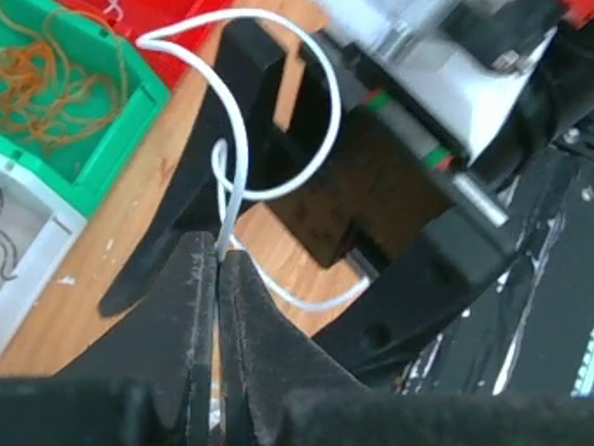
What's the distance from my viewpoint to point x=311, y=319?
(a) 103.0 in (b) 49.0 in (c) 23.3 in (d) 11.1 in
(c) 23.3 in
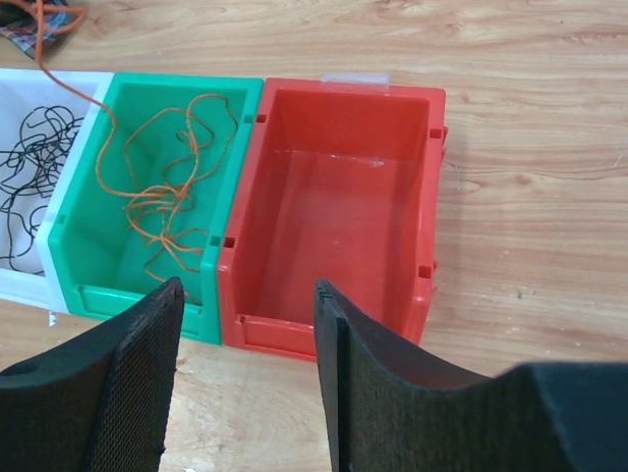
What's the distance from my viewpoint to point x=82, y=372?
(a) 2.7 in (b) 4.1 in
(a) 2.7 in
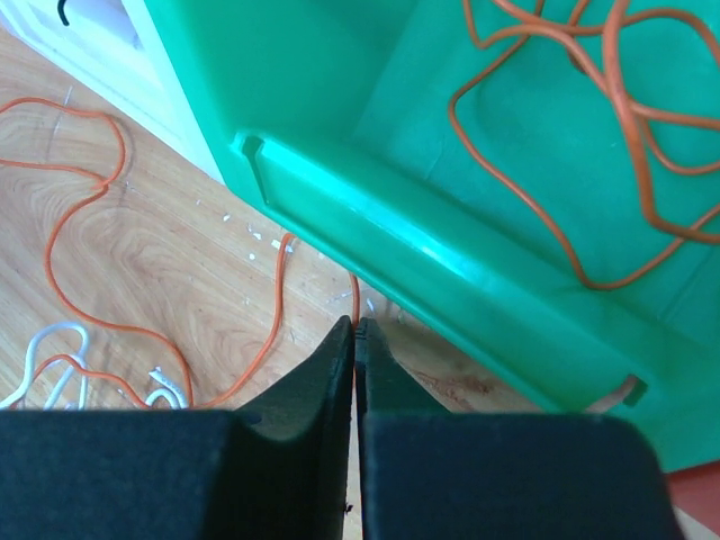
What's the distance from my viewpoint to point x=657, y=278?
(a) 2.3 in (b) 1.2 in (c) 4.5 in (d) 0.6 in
(c) 4.5 in
